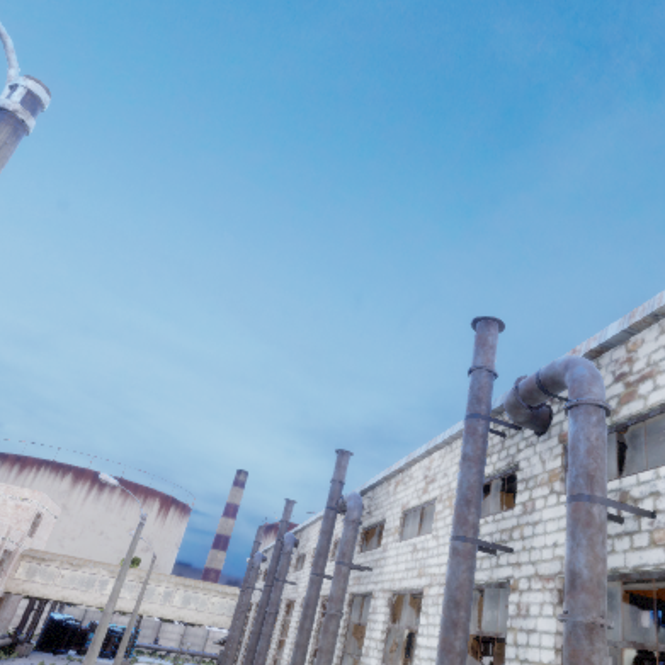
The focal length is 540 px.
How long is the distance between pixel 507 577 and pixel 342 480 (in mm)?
14346

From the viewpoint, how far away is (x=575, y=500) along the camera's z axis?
24.3 feet

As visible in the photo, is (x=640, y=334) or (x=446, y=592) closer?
(x=640, y=334)

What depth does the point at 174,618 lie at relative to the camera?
164 ft

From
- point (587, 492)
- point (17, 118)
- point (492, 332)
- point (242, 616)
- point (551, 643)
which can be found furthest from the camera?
point (242, 616)

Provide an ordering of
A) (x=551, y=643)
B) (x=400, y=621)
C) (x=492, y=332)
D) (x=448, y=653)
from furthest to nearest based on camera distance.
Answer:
(x=400, y=621) > (x=492, y=332) > (x=448, y=653) > (x=551, y=643)

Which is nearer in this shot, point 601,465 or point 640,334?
point 601,465

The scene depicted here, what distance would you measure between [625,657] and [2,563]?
4700cm

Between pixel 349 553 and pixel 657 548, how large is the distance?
13.7 metres

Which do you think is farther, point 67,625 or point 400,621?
point 67,625

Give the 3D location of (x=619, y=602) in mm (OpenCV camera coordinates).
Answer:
(16886, 15925, 28627)

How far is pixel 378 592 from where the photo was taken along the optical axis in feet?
58.0

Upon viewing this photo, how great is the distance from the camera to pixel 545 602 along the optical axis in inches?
360

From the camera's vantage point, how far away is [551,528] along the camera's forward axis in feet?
31.8

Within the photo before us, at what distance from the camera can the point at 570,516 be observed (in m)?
7.39

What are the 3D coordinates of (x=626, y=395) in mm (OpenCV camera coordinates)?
(5231, 1132, 8874)

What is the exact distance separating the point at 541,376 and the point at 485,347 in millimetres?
3433

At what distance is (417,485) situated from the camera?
17.4 meters

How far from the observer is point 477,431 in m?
11.9

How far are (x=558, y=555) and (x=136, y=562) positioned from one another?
79120 mm

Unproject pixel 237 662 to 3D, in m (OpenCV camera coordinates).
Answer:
(-7.74, 28.27, 46.20)

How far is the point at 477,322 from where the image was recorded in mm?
13567

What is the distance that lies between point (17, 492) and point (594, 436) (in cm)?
5354
